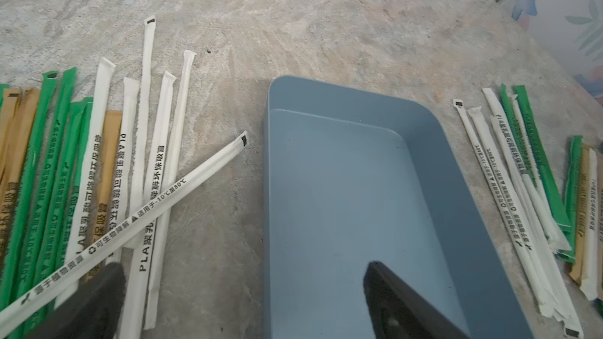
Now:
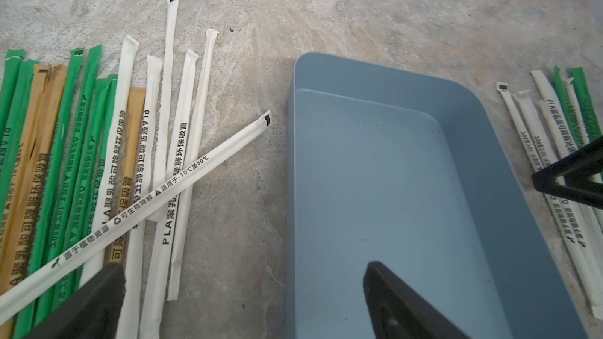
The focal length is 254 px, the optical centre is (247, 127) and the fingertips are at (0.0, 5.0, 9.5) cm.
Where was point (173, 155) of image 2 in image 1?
[151, 178]
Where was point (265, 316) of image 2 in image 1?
[243, 338]
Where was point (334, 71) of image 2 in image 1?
[307, 93]
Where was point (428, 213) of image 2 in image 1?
[394, 224]
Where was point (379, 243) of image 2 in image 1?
[351, 255]
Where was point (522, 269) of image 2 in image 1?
[477, 275]
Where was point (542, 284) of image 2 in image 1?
[494, 287]
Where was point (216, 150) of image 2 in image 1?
[194, 172]
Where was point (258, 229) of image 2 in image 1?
[235, 249]
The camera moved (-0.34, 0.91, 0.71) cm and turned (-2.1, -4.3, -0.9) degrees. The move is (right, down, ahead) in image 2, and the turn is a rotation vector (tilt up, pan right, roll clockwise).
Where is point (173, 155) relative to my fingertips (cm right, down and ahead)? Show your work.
In image 1: (151, 178)
Lens distortion: small, but non-square pixels can throw off triangulation
Estimated depth ~ 20.2 cm
Right of the camera ~ -5.8 cm
Down from the camera ~ 2.1 cm
From the fingertips = (right, down, depth) - fingertips = (-5.8, 2.1, 20.2) - (0.0, 5.0, 9.5) = (-5.8, -2.9, 10.7) cm
Between the fingers? no
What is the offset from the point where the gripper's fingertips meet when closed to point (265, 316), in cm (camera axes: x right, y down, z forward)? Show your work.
In image 1: (243, 338)
Lens distortion: small
Without the rotation = (243, 338) rotated by (2.1, 4.3, 0.9) degrees = (259, 323)
Disparity in y = 323 - 316 = 7 px, too small to triangulate
Estimated depth ~ 16.1 cm
Right of the camera ~ 1.1 cm
Down from the camera ~ 11.3 cm
From the fingertips = (right, down, depth) - fingertips = (1.1, 11.3, 16.1) - (0.0, 5.0, 9.5) = (1.1, 6.3, 6.6) cm
Between the fingers? no
